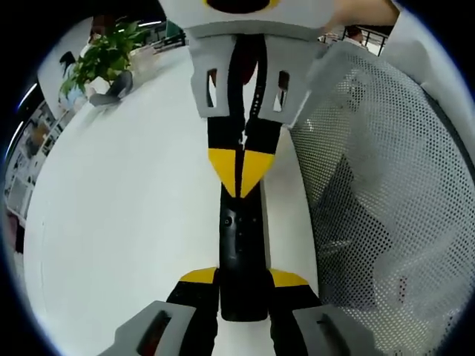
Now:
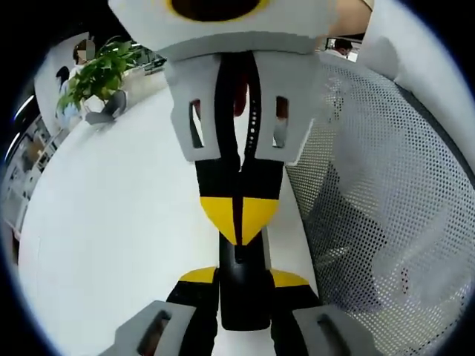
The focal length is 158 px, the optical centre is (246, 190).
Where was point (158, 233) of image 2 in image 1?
[162, 220]
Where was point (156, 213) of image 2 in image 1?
[161, 198]
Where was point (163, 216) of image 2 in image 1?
[168, 202]
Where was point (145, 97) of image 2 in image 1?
[154, 76]
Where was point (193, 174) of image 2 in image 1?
[200, 158]
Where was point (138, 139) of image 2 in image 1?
[144, 119]
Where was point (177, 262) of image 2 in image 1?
[181, 250]
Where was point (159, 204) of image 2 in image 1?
[164, 189]
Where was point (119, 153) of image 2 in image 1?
[124, 135]
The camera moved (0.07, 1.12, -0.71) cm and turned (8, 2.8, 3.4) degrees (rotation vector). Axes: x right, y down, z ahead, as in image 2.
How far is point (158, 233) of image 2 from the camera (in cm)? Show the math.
In image 1: (162, 220)
Lens distortion: too large to triangulate
Depth ≈ 15.0 cm
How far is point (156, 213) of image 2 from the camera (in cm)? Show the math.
In image 1: (161, 198)
Lens distortion: too large to triangulate
Depth ≈ 16.4 cm
